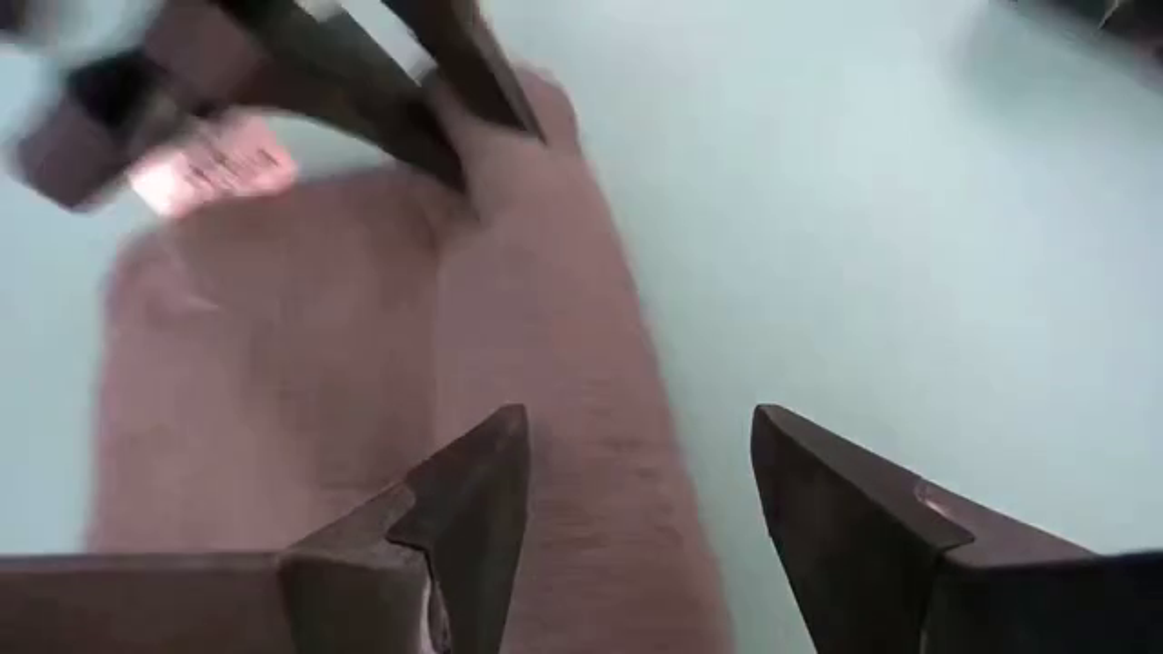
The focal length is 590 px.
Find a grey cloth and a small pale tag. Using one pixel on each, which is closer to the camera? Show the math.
Grey cloth: pixel (340, 311), depth ≈ 19.8 cm
Small pale tag: pixel (248, 162), depth ≈ 22.1 cm
Comparison: 19.8 < 22.1
Closer to the camera: grey cloth
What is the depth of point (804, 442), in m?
0.09
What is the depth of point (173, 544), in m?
0.16
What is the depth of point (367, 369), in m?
0.19
